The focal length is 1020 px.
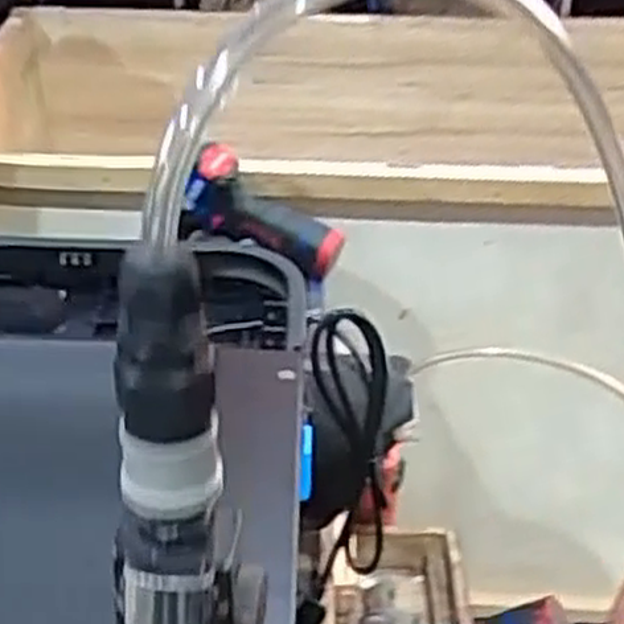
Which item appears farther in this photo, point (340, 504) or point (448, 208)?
point (448, 208)

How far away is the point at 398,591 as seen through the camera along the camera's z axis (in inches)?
40.15

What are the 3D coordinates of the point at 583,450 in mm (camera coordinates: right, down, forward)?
(385, 198, 1451)

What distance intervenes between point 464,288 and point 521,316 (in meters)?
0.096

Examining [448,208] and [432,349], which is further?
[432,349]

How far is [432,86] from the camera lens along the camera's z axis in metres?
1.800

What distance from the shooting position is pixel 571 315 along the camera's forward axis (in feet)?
4.428

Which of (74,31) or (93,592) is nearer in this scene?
(93,592)

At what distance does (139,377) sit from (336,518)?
679mm

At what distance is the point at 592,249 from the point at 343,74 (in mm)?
620

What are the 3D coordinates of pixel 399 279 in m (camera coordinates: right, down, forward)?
(0.106, -0.036, 1.260)

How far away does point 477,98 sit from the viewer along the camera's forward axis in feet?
6.030

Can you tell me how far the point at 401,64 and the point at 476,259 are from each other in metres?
0.615

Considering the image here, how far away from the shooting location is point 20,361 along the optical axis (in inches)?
26.98

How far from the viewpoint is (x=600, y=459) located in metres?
1.461

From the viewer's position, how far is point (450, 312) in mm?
1307

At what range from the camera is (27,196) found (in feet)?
3.981

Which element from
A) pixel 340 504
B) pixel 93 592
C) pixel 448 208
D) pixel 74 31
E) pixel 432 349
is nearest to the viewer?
pixel 93 592

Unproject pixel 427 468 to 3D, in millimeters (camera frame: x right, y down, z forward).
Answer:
(165, 225, 1449)

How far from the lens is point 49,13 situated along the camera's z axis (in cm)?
163.3

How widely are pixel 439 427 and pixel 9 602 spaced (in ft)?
3.174

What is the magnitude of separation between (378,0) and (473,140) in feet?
1.013

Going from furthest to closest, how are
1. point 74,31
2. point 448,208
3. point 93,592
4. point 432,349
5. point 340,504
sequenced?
point 74,31 → point 432,349 → point 448,208 → point 340,504 → point 93,592
